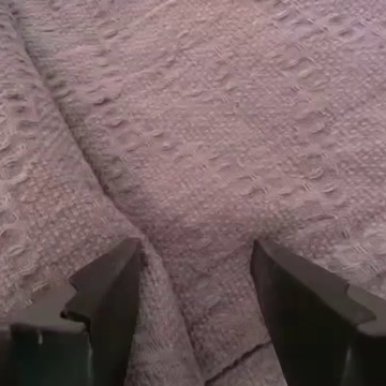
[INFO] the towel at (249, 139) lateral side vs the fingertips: right
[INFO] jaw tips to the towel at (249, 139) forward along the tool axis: 3.2 cm
